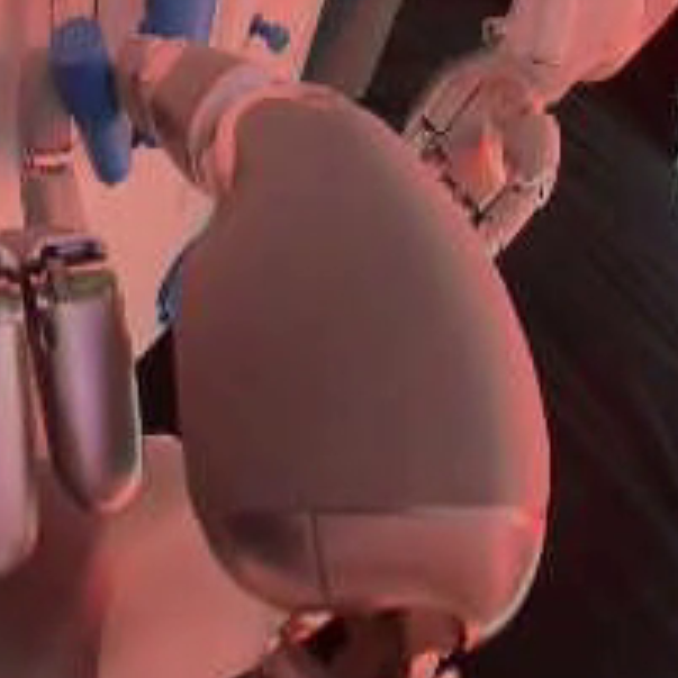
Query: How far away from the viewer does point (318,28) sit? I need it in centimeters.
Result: I'd say 34.4 centimeters.
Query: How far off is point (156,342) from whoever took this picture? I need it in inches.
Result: Close to 15.7 inches.
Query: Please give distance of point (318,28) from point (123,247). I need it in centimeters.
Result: It's about 22.8 centimeters.
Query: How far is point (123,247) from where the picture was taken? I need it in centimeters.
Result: Approximately 23.5 centimeters.
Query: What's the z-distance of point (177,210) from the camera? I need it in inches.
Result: It's roughly 10.9 inches from the lens.
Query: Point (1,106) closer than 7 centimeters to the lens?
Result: No
